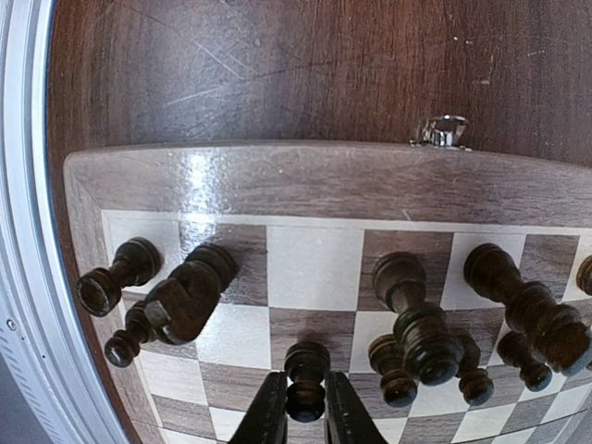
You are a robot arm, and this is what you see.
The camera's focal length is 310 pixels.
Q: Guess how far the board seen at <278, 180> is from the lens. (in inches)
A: 3.7 inches
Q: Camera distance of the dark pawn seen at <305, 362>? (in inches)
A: 3.8 inches
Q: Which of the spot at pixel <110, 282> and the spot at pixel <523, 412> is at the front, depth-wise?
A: the spot at pixel <110, 282>
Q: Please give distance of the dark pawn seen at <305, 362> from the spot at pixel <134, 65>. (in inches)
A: 5.2 inches
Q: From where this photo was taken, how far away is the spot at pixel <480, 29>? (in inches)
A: 3.7 inches
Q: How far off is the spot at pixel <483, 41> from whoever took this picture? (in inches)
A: 3.8 inches
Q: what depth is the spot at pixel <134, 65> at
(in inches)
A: 4.3 inches
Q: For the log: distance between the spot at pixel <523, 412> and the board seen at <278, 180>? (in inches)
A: 6.7 inches
